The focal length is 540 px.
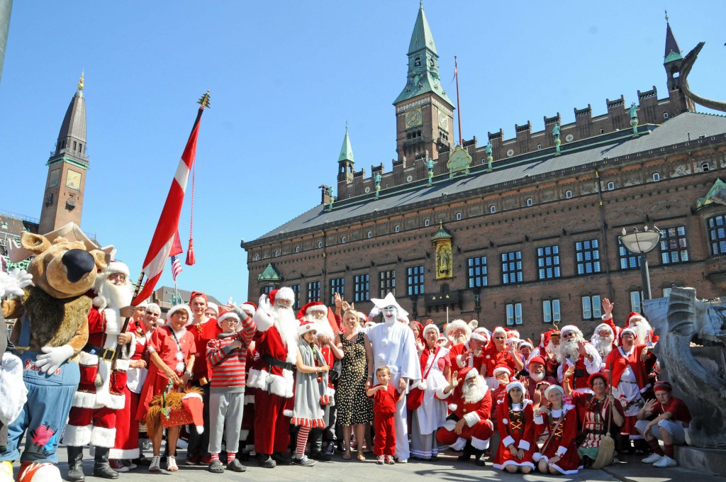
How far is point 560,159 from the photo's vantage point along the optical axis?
33812 millimetres

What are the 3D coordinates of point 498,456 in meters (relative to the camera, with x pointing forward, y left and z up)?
(7.20, -1.80, -2.86)

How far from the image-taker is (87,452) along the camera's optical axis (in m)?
8.24

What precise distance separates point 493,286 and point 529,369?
24.8m

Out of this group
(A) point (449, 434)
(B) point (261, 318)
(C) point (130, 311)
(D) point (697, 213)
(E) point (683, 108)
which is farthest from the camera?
(E) point (683, 108)

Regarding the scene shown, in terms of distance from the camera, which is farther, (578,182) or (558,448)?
(578,182)

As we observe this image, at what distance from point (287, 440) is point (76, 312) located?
3354mm

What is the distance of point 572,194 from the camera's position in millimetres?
30203

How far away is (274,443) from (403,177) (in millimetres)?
38139

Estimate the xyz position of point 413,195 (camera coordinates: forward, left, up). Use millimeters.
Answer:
(40094, -3749, 3329)

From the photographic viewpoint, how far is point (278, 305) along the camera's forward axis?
7.23 metres

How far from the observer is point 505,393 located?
768 cm

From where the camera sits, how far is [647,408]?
24.3 ft

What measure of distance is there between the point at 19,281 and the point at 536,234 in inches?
1169

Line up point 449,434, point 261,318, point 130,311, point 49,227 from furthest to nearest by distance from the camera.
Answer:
point 49,227 → point 449,434 → point 261,318 → point 130,311

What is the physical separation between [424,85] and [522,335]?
31030 millimetres

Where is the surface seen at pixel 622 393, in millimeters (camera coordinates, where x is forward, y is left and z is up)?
(7926, -3798, -2223)

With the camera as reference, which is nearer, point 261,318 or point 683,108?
point 261,318

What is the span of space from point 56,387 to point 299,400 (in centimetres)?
316

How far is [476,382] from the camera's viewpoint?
7867mm

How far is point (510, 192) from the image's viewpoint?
1273 inches

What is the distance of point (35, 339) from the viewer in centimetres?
452

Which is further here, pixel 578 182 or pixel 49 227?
pixel 49 227
